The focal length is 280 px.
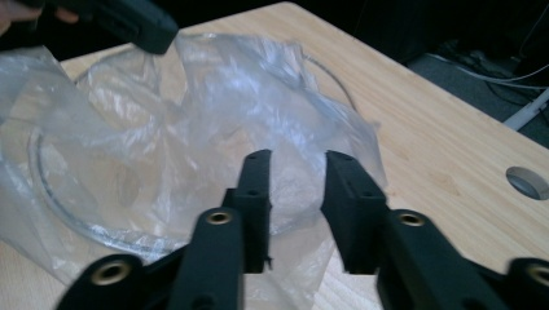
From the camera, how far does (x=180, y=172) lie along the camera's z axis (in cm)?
24.4

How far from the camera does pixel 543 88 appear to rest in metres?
1.545

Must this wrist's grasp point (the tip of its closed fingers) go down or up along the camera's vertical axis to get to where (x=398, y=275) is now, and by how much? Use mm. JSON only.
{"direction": "down", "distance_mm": 21}

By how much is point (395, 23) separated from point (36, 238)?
159.8 centimetres

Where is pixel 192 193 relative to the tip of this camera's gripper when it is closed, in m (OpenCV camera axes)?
(-0.080, 0.027, 0.132)

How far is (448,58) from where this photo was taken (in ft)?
5.970

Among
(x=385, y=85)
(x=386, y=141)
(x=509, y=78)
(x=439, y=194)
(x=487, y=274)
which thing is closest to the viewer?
(x=487, y=274)

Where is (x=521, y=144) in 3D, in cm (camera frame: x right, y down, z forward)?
(34.1, -1.5, 38.5)

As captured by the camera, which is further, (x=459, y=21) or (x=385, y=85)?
(x=459, y=21)

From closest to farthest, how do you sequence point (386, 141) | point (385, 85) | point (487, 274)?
point (487, 274) < point (386, 141) < point (385, 85)

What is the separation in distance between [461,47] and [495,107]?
1.932ft

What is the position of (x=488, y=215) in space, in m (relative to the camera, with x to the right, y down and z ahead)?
(0.237, 0.067, 0.308)

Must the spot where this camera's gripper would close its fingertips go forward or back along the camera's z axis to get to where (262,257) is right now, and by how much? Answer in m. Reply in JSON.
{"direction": "back", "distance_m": 0.037}

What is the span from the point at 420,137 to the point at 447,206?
0.105 m

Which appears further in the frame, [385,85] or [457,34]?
[457,34]

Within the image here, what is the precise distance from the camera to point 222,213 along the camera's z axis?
6.9 centimetres

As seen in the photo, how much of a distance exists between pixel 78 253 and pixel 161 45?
0.605 ft

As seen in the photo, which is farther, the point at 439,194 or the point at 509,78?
the point at 509,78

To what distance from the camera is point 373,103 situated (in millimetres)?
419

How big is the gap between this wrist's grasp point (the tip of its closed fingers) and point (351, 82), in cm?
37.9

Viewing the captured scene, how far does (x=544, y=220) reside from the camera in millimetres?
309

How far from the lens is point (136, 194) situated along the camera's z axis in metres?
0.255

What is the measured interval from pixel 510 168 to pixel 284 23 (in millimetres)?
448

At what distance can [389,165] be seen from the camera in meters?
0.343

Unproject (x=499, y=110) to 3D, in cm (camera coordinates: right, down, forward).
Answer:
(122.4, -24.2, 151.8)

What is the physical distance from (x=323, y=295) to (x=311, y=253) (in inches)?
1.41

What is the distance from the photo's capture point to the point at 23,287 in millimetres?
232
